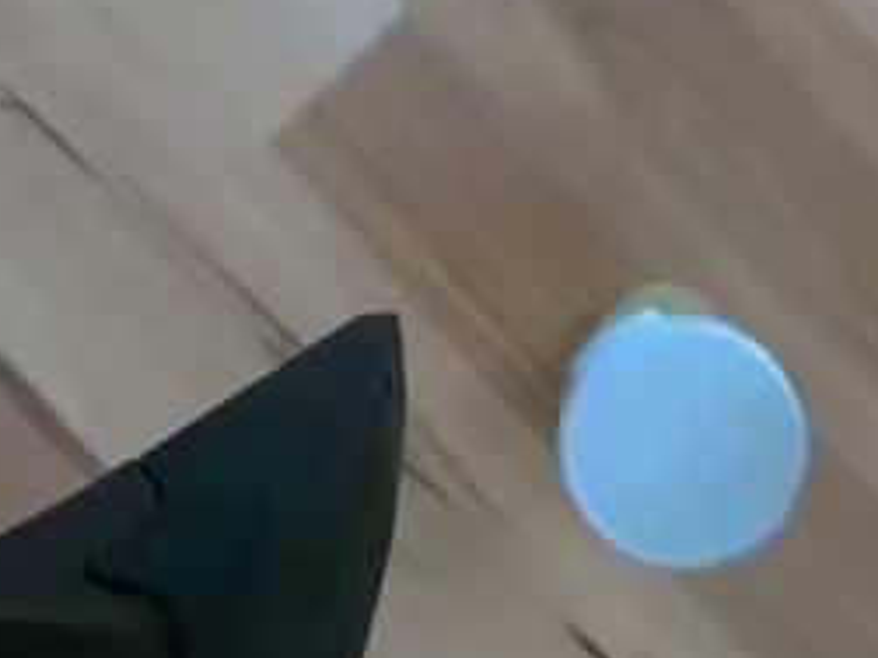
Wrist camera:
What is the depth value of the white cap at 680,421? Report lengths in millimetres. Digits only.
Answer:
119
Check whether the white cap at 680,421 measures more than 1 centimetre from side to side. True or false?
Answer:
True
